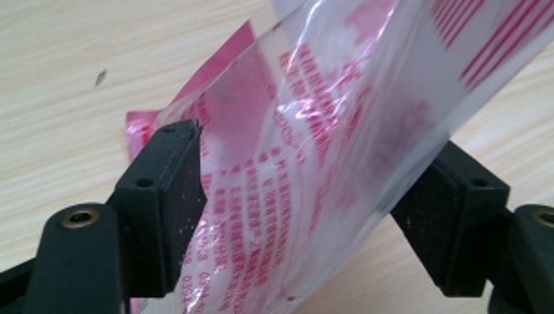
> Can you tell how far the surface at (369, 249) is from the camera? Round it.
About 18 cm
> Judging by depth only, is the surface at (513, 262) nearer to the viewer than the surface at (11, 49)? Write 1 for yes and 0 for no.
1
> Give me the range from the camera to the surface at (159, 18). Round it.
About 30 cm
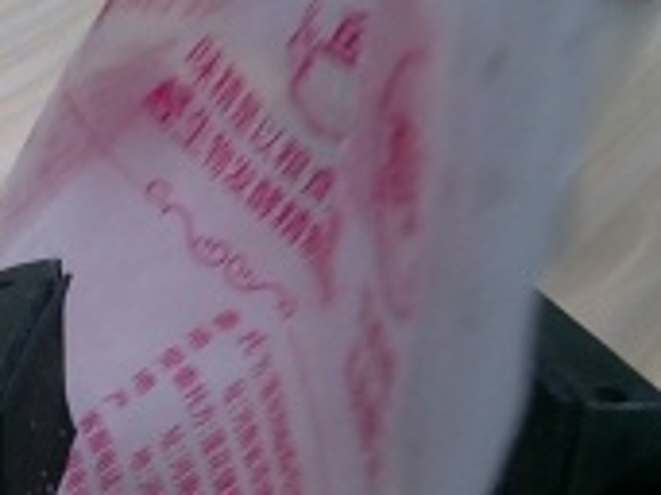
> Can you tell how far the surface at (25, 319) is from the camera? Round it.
About 9 cm
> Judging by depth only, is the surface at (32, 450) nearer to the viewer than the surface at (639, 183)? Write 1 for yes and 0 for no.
1
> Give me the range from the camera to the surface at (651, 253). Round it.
About 24 cm
